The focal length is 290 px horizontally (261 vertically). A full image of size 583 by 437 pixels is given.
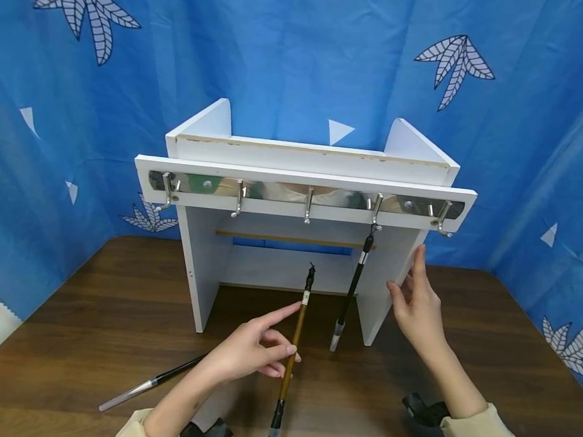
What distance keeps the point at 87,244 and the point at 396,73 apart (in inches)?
28.33

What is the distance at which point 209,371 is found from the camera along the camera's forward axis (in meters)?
0.323

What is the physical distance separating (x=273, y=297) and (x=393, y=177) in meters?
0.366

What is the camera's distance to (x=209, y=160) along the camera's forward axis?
323 millimetres

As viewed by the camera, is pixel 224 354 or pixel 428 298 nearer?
pixel 224 354

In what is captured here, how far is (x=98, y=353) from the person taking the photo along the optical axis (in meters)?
0.497

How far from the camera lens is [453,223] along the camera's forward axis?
1.137 ft

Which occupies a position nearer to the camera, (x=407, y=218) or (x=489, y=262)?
(x=407, y=218)

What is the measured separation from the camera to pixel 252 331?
0.368m

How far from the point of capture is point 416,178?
325 millimetres

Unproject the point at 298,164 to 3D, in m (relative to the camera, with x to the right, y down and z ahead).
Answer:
(0.008, -0.066, 0.321)

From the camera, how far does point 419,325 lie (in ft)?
1.269

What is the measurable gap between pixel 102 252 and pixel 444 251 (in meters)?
0.843

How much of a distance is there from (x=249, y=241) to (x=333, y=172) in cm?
46.1

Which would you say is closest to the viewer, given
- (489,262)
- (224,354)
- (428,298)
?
(224,354)

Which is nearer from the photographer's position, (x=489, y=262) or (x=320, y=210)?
(x=320, y=210)

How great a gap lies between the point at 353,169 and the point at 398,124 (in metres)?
0.248

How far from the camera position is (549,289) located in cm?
59.3

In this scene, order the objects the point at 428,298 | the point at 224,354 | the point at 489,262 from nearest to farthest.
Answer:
the point at 224,354, the point at 428,298, the point at 489,262

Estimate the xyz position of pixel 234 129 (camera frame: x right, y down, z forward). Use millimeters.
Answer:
(-108, -190, 566)

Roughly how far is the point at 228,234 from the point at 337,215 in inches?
10.83

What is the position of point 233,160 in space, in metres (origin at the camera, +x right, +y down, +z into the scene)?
(-0.064, -0.070, 0.322)

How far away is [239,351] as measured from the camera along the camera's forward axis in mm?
344
